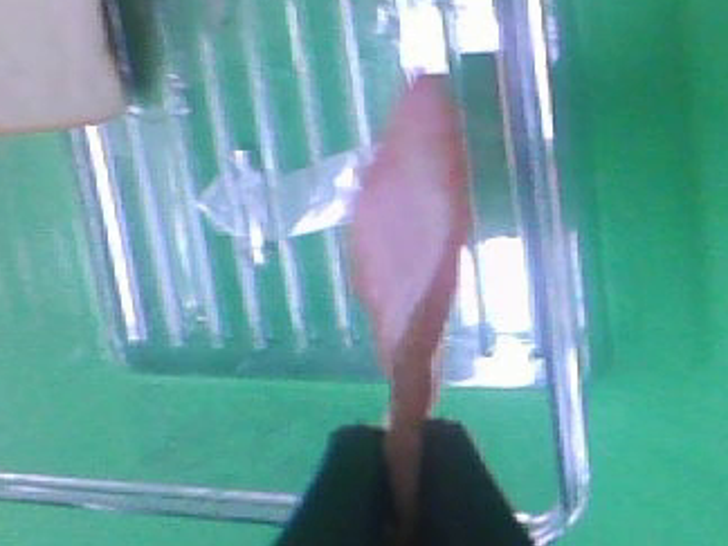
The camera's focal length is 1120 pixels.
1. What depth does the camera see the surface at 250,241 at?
About 25.5 cm.
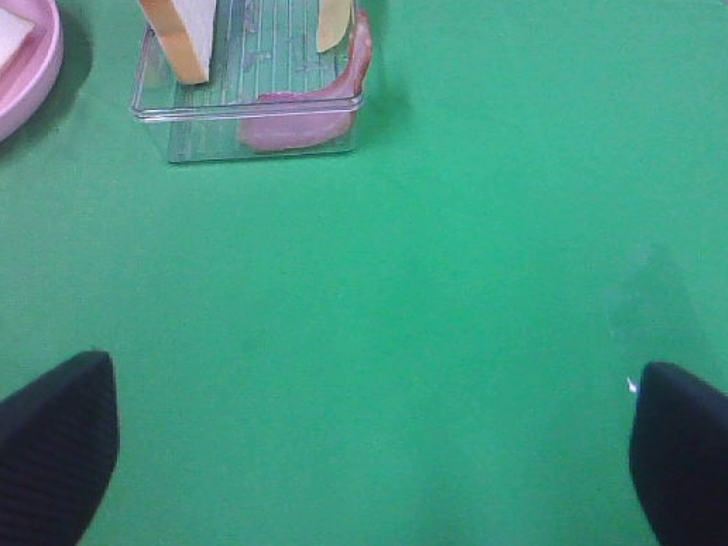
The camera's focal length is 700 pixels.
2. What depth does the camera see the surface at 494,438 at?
About 33.9 cm.
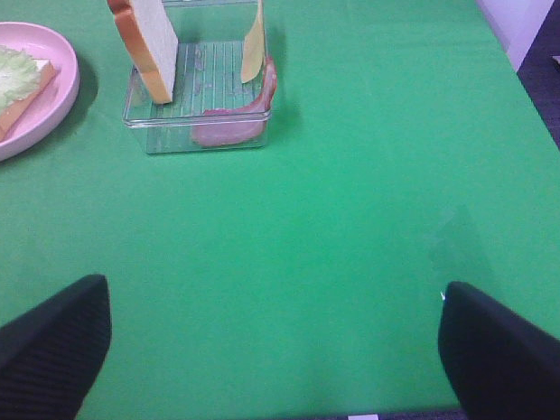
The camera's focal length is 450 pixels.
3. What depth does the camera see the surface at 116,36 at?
About 54.7 cm.
